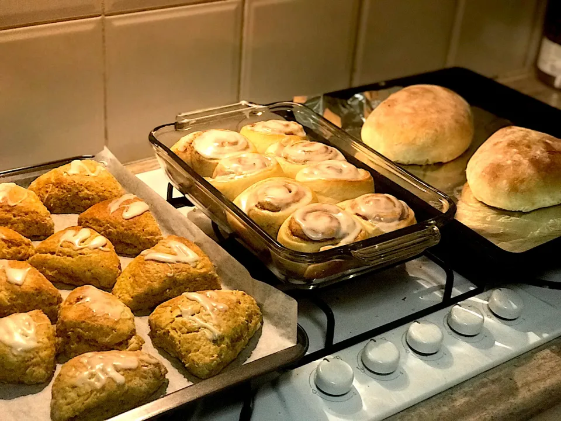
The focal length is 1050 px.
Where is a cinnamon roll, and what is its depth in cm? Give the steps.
Position in the image: (320, 228)
Opposite edges: (279, 231), (361, 225)
Apparent size = √((361 - 279)² + (231 - 225)²) = 82 px
True size ≈ 8.4 cm
Distance from the camera = focal length · true size / apparent size = 1050 · 8.4 / 82 = 107.6 cm
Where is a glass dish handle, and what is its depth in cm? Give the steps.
Position in the image: (401, 245)
Opposite edges: (355, 257), (439, 235)
Apparent size = √((439 - 355)² + (257 - 235)²) = 87 px
True size ≈ 9.1 cm
Distance from the camera = focal length · true size / apparent size = 1050 · 9.1 / 87 = 109.8 cm
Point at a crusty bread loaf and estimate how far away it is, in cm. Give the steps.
Position in the image: (419, 126)
Opposite edges: (361, 133), (472, 121)
Apparent size = √((472 - 361)² + (133 - 121)²) = 112 px
True size ≈ 14.5 cm
Distance from the camera = focal length · true size / apparent size = 1050 · 14.5 / 112 = 135.9 cm
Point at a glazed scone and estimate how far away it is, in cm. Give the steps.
Position in the image: (205, 328)
Opposite edges: (150, 337), (261, 318)
Apparent size = √((261 - 150)² + (337 - 318)²) = 113 px
True size ≈ 10.9 cm
Distance from the camera = focal length · true size / apparent size = 1050 · 10.9 / 113 = 101.3 cm
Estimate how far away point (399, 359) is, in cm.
104.5
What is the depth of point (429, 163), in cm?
136.5
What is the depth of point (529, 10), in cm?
169.1
